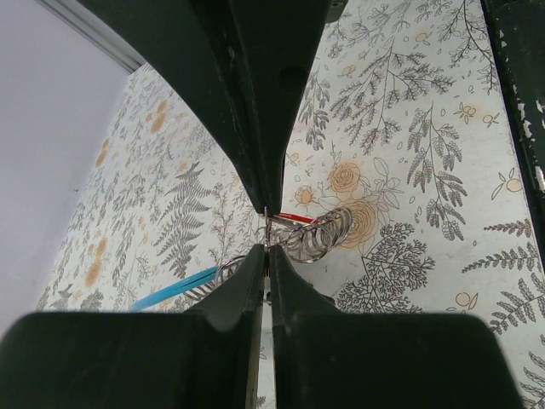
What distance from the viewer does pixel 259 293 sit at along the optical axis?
3.68 inches

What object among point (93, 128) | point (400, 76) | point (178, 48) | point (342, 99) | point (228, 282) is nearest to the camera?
point (178, 48)

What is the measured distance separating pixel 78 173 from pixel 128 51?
1.106ft

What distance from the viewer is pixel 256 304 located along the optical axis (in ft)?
0.279

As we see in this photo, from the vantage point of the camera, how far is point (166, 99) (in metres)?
0.584

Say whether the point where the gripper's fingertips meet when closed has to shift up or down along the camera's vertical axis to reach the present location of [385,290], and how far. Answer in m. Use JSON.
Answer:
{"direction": "down", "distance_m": 0.034}

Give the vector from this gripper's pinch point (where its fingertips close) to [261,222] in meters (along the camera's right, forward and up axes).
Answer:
(-0.008, 0.158, 0.006)

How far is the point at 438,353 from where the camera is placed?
1.25 inches

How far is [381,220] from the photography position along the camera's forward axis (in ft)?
0.769

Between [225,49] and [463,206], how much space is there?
181mm

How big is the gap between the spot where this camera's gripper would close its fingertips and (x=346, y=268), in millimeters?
105

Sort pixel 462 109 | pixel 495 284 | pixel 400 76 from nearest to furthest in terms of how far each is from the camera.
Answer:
pixel 495 284, pixel 462 109, pixel 400 76

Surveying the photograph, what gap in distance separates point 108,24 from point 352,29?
13.00 inches

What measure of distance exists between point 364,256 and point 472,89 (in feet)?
0.459

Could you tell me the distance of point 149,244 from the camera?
1.371 feet

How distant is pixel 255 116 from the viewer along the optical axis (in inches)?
3.97

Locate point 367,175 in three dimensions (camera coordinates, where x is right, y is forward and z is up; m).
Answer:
(0.072, 0.256, 0.025)

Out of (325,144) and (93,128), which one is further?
(93,128)

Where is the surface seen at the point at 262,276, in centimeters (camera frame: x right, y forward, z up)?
(-0.4, 11.2, -2.3)

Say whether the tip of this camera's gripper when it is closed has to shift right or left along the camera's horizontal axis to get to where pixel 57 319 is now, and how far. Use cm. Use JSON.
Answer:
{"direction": "left", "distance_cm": 1.9}

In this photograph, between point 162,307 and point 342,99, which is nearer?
point 342,99

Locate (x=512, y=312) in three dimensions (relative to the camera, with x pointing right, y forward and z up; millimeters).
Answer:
(122, 168, -53)

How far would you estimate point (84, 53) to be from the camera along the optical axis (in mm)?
759

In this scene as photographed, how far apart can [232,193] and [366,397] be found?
330mm

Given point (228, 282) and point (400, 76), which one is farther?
point (400, 76)

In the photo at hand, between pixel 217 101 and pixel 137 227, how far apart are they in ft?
1.320

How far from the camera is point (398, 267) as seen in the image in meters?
0.213
